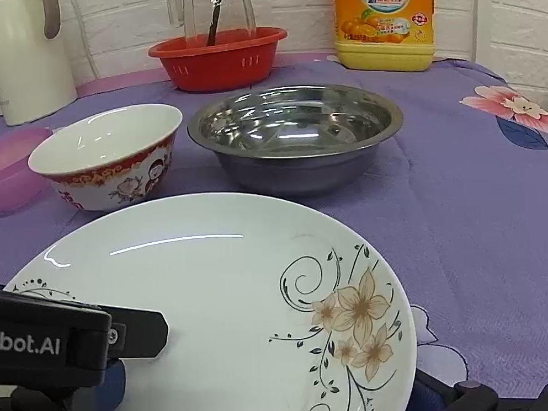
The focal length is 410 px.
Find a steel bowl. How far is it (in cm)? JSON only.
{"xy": [286, 139], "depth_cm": 29.4}
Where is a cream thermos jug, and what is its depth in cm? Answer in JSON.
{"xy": [28, 62], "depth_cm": 48.0}
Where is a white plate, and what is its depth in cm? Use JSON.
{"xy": [286, 363], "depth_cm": 14.0}
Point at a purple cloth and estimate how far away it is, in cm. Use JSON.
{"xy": [546, 271], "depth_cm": 18.1}
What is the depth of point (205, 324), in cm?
15.9
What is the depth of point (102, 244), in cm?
18.5
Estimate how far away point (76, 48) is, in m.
0.586
